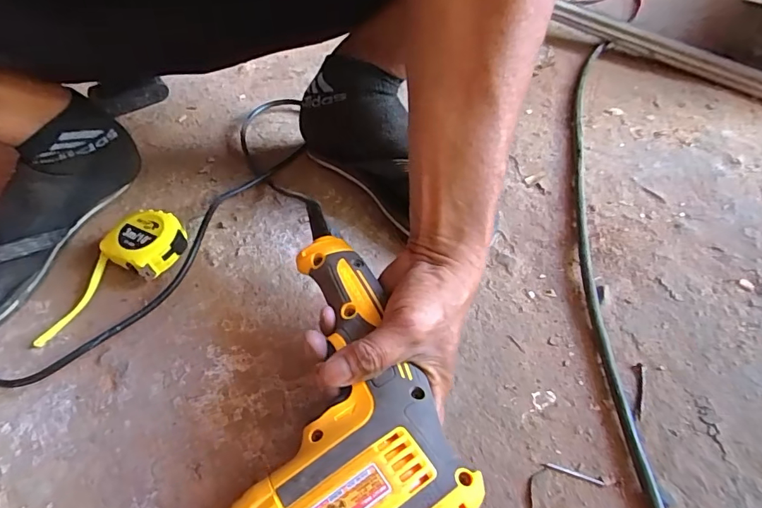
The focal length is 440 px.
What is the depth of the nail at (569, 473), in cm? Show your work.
Endpoints: (542, 464), (605, 484)
Real size ~ 4.4 cm
Apparent size = sqrt((605 - 542)**2 + (484 - 464)**2) = 66 px
Depth = focal length * real size / apparent size = 440 * 4.4 / 66 = 29.3 cm
